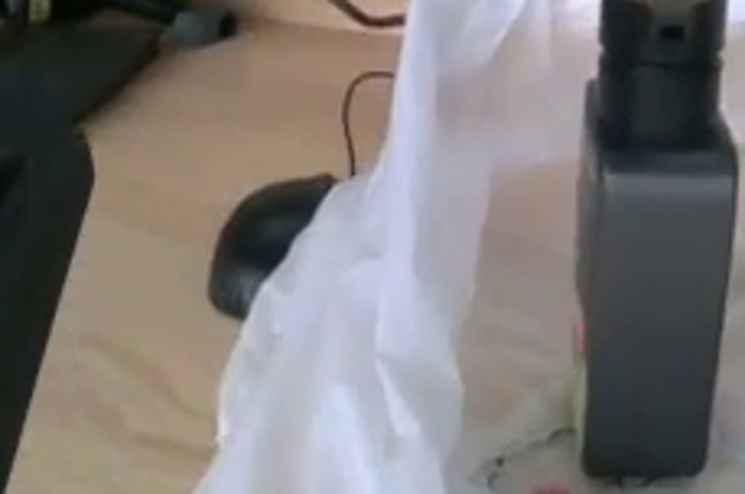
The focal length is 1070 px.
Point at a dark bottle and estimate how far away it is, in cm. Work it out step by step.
Position in the image: (655, 141)
Opposite edges: (581, 222), (734, 230)
Apparent span = √((734 − 581)² + (230 − 222)²) = 153 px
Physical span ≈ 3.8 cm
Depth = focal length × physical span ÷ apparent span = 1070 × 3.8 ÷ 153 = 26.6 cm
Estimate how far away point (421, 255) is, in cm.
28.7
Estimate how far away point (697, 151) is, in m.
0.271
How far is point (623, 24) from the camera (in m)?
0.271
